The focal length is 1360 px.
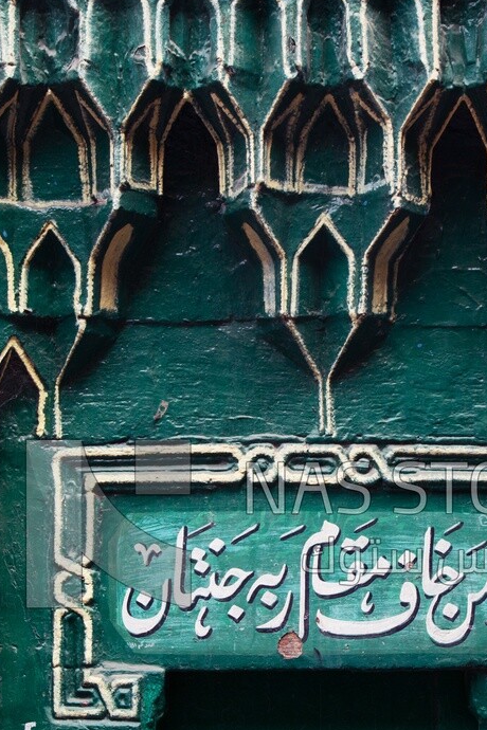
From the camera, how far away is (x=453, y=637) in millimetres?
4143

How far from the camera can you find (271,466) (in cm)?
426

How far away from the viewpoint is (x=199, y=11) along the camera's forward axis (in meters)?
4.31

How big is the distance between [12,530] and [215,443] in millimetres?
697

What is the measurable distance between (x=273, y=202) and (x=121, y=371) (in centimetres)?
72

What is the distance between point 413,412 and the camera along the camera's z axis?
427 cm

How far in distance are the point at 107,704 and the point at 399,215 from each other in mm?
1745

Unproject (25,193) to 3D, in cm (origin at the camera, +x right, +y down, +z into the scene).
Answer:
(-68, -53, 438)

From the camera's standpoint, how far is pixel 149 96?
425 centimetres

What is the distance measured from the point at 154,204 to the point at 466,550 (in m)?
1.45

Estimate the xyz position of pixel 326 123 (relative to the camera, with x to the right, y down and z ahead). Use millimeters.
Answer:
(261, -746, 4337)

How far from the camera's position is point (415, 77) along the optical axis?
13.8 ft

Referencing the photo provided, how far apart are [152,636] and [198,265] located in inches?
46.8

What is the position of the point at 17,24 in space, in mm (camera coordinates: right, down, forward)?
(-676, -1014, 4279)

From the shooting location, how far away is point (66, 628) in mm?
4218

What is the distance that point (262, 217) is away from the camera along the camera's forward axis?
13.8 ft

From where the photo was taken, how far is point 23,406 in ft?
14.3

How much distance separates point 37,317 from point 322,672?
1456 millimetres
